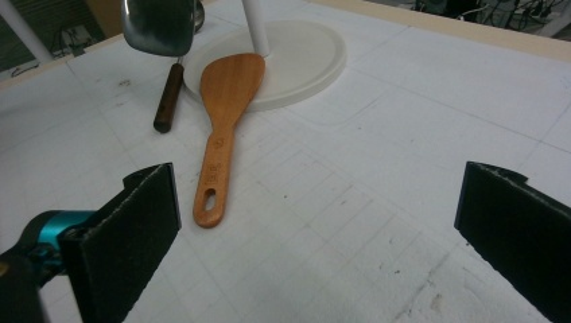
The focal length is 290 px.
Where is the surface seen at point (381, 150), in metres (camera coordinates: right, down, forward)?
(0.081, -0.009, 0.246)

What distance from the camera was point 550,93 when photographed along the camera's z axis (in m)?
0.264

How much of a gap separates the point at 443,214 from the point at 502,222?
0.137 metres

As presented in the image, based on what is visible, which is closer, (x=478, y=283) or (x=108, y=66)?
(x=478, y=283)

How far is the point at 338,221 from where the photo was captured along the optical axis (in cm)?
20.6

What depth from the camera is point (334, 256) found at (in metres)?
0.189

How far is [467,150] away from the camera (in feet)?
0.763

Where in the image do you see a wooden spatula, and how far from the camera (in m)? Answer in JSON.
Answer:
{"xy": [222, 121], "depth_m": 0.280}

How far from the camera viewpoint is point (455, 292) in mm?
164

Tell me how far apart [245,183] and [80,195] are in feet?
0.508

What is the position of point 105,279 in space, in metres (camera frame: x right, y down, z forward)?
(-0.034, 0.023, 0.055)

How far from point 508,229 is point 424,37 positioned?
1.195 ft

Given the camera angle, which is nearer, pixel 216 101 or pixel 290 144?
pixel 290 144

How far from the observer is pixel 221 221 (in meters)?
0.220

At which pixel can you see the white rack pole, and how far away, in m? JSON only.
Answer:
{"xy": [253, 22], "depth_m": 0.339}

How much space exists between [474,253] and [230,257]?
0.505ft

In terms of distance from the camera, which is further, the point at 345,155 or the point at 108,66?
the point at 108,66

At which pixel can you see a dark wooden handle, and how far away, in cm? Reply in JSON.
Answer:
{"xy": [167, 98], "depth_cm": 32.7}

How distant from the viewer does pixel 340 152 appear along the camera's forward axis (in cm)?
25.2

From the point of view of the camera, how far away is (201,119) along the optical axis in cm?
31.6
